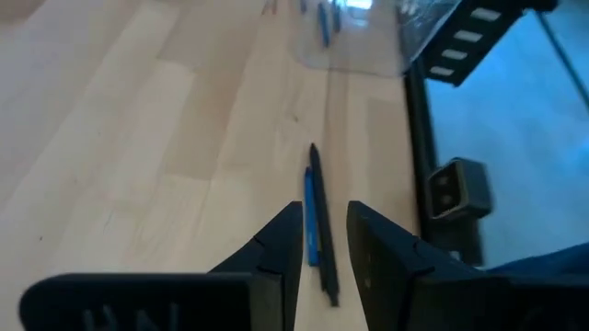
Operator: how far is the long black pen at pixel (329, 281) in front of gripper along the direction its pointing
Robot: About 88mm, forward only.
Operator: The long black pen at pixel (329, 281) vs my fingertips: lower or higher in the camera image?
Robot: The long black pen at pixel (329, 281) is lower in the camera image.
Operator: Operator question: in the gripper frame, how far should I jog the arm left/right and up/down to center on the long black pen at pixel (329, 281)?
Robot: The alignment correction needed for the long black pen at pixel (329, 281) in the gripper's own frame is 15mm to the right and 104mm down.
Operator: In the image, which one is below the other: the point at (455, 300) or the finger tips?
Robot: The point at (455, 300) appears below the finger tips in the image.
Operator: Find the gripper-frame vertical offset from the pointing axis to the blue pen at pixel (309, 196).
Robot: The up/down move of the end effector in its own frame that lines it up with the blue pen at pixel (309, 196) is 58mm down.
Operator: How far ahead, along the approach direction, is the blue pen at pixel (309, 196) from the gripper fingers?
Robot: 143mm more.
